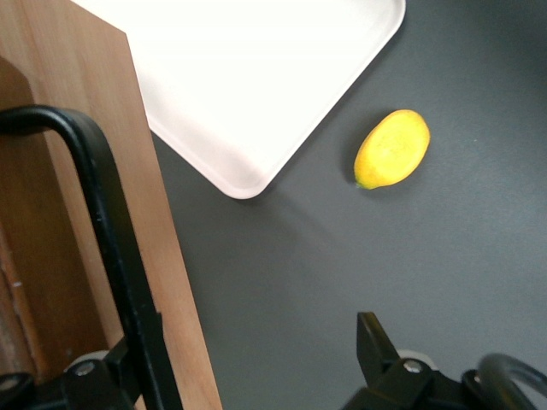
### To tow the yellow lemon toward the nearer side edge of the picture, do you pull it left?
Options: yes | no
no

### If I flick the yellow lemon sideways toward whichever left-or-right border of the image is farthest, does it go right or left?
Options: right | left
left

